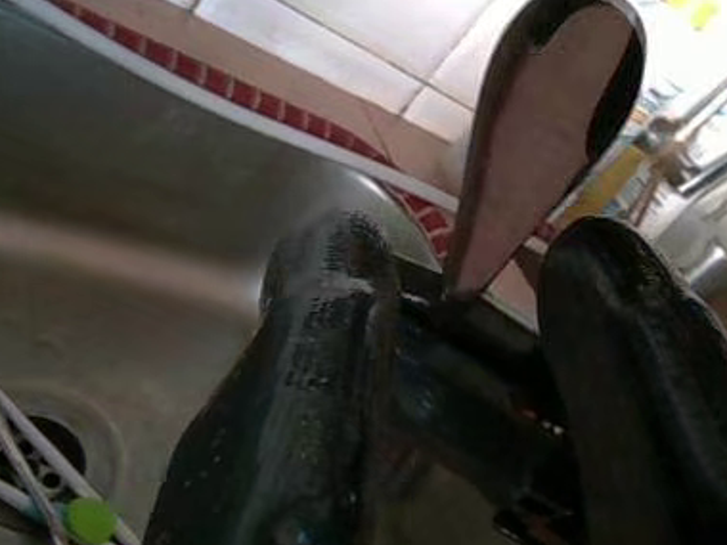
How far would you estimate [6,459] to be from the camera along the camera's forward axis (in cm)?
40.1

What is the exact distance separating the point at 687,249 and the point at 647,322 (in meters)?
0.74

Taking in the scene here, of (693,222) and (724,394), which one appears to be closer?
(724,394)

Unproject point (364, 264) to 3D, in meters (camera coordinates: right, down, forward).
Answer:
(0.000, -0.001, 0.087)

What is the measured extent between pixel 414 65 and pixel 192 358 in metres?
0.28

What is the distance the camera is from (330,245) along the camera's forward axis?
0.09 m

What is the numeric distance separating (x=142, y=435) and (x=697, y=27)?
501mm

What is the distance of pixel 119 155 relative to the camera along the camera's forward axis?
0.46 m

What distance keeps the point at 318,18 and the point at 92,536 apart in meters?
0.35

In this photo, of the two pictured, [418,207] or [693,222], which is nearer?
[418,207]

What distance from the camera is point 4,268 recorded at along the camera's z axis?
463mm

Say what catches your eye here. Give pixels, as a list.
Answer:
- spoon (550, 119)

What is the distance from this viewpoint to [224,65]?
1.574 feet

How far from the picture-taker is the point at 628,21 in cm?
10.4

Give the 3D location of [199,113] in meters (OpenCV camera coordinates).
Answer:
(-0.095, -0.094, 0.451)

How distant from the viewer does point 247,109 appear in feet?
1.51

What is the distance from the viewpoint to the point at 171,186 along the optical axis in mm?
485

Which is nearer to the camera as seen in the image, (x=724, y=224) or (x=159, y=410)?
(x=159, y=410)
